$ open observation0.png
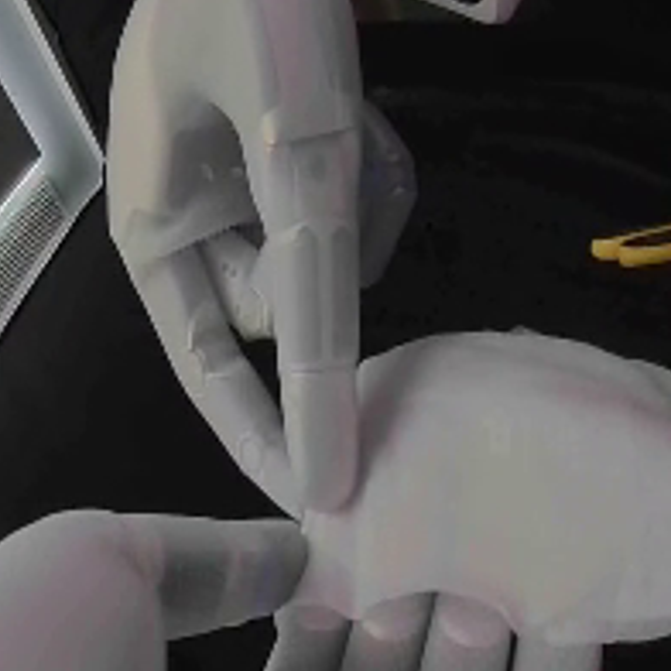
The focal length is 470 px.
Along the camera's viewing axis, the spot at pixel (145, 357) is 894 millimetres out.
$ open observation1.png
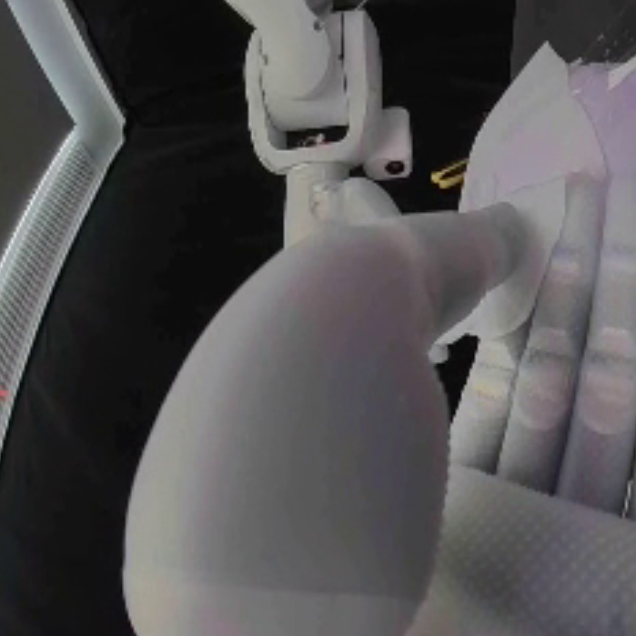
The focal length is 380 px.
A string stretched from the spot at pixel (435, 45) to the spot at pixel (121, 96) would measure 1237 millimetres.
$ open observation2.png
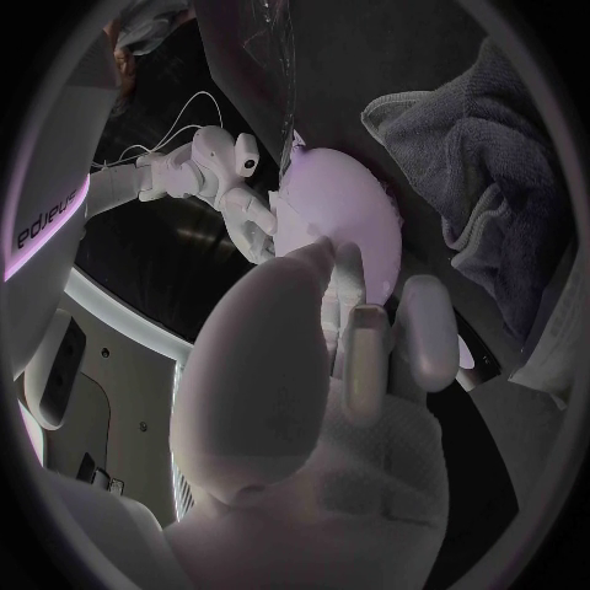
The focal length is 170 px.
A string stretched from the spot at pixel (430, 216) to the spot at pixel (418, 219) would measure 20 millimetres.
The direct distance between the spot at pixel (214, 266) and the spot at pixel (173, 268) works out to 318 millimetres.
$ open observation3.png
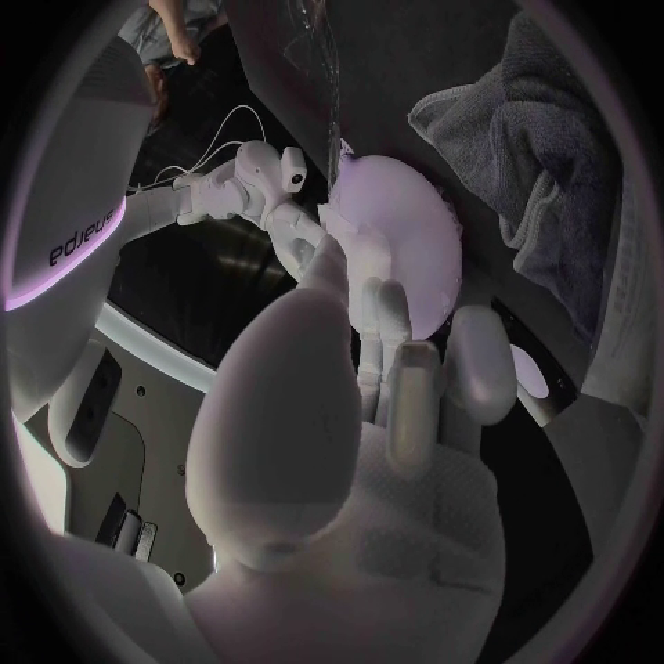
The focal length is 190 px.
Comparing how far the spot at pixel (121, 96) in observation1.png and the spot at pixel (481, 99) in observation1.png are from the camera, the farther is the spot at pixel (121, 96) in observation1.png.
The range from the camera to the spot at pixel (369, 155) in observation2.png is 161 millimetres.
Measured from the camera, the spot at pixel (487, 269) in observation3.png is 174 millimetres away.
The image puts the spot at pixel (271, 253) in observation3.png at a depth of 1113 millimetres.
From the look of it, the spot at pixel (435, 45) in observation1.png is 1023 millimetres from the camera.
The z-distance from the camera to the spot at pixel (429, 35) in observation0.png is 997 millimetres.
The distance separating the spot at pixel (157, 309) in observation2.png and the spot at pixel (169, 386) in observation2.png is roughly 526 millimetres.
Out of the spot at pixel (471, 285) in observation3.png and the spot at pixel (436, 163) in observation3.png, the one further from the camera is the spot at pixel (471, 285) in observation3.png.
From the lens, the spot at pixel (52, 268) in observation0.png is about 1183 millimetres away.
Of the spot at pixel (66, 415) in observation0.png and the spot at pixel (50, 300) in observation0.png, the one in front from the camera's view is the spot at pixel (66, 415) in observation0.png.
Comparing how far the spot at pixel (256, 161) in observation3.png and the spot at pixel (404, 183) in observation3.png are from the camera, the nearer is the spot at pixel (404, 183) in observation3.png.
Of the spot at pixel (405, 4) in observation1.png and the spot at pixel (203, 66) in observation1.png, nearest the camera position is the spot at pixel (405, 4) in observation1.png.
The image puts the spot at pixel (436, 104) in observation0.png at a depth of 1057 millimetres.
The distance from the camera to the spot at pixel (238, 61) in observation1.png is 1181 millimetres.
